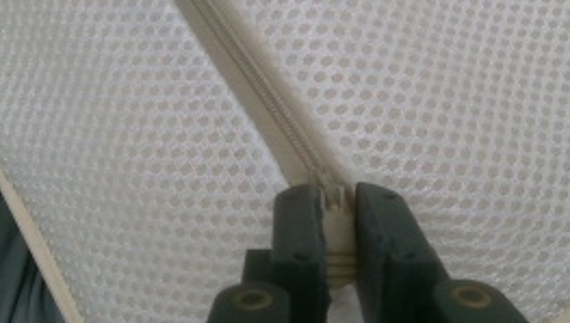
distance camera the point at (373, 272)
Give it in millimeters. Roughly is fine. 81
How far off is the point at (447, 20) from whoever took this picture? Give it in millimeters. Roughly is fine. 130
Need depth of the point at (365, 304) from the camera. Give it in millimeters. Roughly is fine. 87
Does the gap between the lens and the point at (128, 300) exceed 52 mm? True or false? True
Of the point at (11, 113) and the point at (365, 298), which is a longer way from the camera? point at (11, 113)
